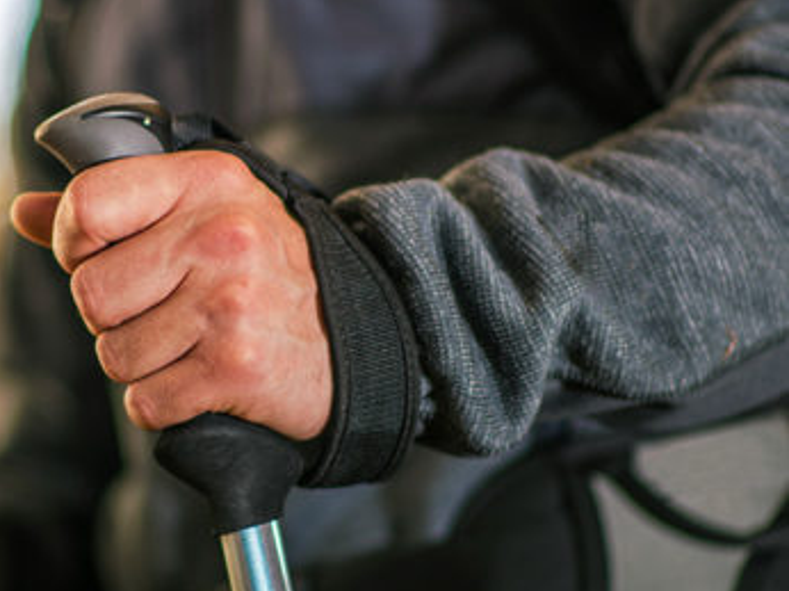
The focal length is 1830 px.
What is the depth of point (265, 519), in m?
0.610
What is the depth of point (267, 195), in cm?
61.3
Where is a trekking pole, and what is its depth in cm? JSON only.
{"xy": [249, 560], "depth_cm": 61.4}
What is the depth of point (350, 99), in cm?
85.2
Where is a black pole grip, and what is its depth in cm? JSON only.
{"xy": [210, 436], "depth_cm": 59.9}
